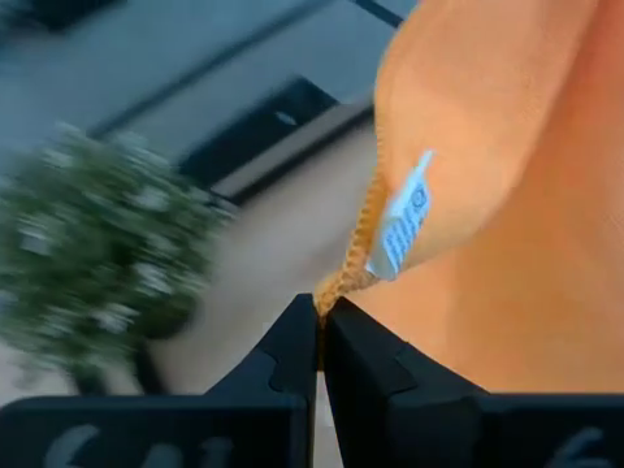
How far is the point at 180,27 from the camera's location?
7.030ft

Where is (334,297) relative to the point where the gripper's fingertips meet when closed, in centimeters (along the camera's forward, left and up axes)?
(-1.1, -0.4, 0.5)

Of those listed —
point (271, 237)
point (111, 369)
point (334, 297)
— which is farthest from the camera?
point (271, 237)

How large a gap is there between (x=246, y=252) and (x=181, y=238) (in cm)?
15.9

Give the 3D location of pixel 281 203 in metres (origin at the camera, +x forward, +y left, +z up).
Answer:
(0.485, 0.036, 0.035)

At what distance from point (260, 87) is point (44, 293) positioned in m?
1.686

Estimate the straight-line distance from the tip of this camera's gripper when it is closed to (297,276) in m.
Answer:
0.328

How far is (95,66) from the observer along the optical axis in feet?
6.798

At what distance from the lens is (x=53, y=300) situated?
0.296m

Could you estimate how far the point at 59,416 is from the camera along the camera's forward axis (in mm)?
33

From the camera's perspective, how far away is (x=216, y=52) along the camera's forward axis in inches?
78.93

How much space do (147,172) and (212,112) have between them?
160.6 cm

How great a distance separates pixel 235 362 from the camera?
399 millimetres

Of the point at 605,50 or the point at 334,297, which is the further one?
the point at 605,50

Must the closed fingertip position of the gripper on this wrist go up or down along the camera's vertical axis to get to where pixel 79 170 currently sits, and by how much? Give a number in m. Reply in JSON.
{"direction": "up", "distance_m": 0.062}

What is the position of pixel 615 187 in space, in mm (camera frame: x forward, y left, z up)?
(164, -111, 17)

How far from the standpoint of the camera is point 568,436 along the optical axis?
1.46 inches

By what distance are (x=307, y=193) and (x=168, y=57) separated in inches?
74.22

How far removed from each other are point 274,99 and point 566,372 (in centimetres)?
87.8

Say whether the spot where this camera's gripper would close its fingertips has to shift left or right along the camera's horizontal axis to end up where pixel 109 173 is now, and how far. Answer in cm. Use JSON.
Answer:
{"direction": "left", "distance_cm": 13.9}

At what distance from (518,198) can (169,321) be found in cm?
33.9

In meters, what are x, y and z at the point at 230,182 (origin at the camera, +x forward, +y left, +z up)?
(0.489, 0.096, 0.060)

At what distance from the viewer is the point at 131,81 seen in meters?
1.977

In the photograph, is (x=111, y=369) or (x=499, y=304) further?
(x=111, y=369)

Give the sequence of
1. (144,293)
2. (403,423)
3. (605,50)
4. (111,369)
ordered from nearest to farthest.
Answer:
(403,423) → (605,50) → (144,293) → (111,369)

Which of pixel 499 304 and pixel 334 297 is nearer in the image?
pixel 334 297

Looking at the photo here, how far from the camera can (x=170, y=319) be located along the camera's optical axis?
40.4cm
